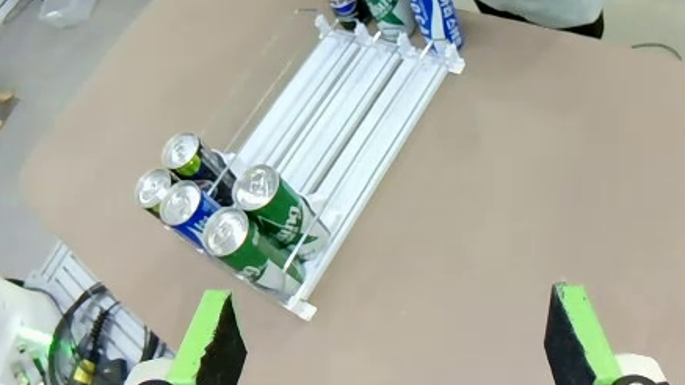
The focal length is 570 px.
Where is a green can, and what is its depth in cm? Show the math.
Pixel: (265, 196)
Edge pixels: (263, 231), (299, 195)
Apparent size = sqrt((299 - 263)^2 + (231 - 195)^2) = 51 px
True size ≈ 5.1 cm
Depth = focal length * true size / apparent size = 570 * 5.1 / 51 = 57.0 cm
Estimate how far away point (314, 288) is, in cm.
62.1
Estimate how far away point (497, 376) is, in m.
0.511
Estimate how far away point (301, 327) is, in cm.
59.8
